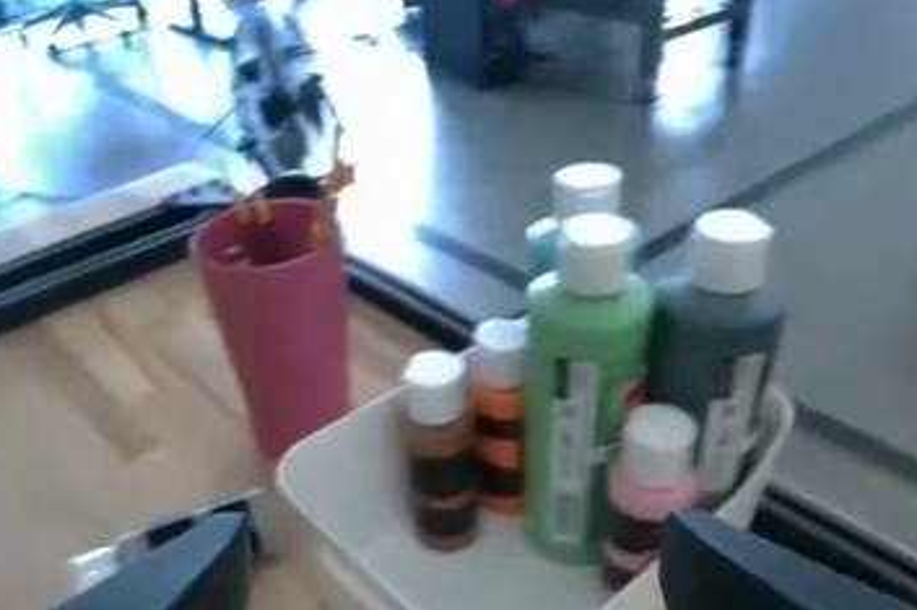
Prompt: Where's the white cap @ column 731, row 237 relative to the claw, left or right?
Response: right

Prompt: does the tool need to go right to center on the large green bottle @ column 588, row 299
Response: yes

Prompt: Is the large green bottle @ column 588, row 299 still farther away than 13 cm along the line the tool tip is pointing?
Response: yes

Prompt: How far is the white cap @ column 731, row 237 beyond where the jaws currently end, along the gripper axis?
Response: Roughly 21.2 cm.

